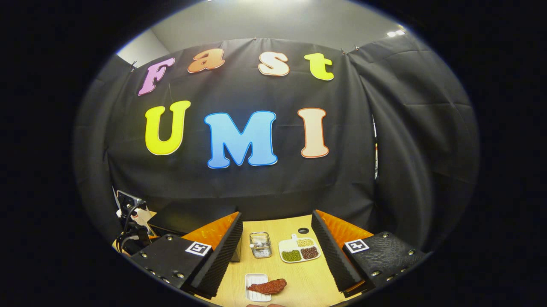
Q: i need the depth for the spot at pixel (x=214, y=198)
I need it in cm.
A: Roughly 63.1 cm.
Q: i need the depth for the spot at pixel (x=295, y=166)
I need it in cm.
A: Roughly 69.4 cm.
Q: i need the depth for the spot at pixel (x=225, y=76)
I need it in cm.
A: Roughly 57.3 cm.
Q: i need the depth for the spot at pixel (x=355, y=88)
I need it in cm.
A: Roughly 67.1 cm.
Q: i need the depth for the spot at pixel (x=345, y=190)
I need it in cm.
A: Roughly 72.0 cm.
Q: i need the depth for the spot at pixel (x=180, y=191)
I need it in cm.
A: Roughly 58.6 cm.
